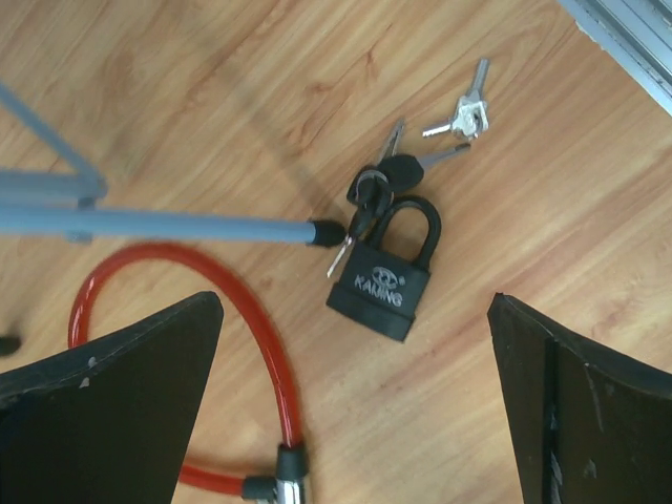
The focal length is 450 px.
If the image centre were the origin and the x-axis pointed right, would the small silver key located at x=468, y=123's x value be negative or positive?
positive
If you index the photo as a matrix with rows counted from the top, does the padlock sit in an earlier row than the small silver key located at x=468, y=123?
no
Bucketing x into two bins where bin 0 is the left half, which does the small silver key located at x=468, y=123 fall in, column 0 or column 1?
column 1
